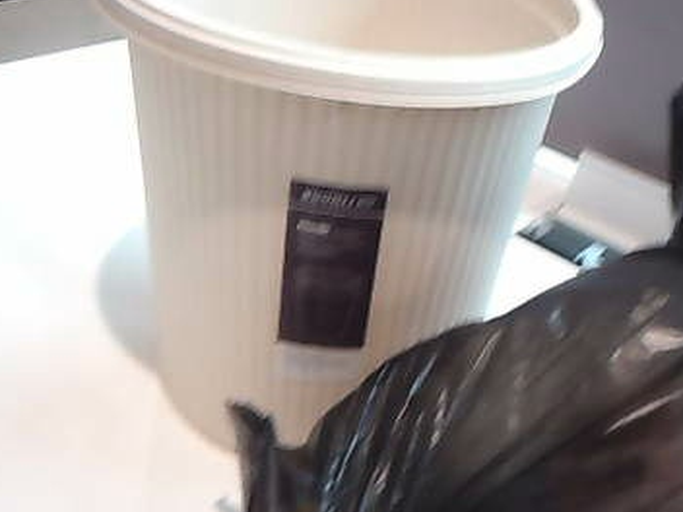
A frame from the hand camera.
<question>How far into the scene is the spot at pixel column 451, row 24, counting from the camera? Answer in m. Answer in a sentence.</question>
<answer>The distance between the lens and the spot at pixel column 451, row 24 is 0.539 meters.</answer>
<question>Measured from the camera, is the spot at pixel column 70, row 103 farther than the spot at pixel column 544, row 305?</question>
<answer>Yep.</answer>
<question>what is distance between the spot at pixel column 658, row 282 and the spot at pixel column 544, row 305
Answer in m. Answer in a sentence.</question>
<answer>The Euclidean distance from the spot at pixel column 658, row 282 to the spot at pixel column 544, row 305 measures 0.042 meters.</answer>
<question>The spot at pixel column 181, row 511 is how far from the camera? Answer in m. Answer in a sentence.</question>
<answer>The z-distance from the camera to the spot at pixel column 181, row 511 is 0.475 meters.</answer>
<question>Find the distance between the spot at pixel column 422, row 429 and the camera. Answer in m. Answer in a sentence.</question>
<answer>The camera is separated from the spot at pixel column 422, row 429 by 0.320 meters.</answer>
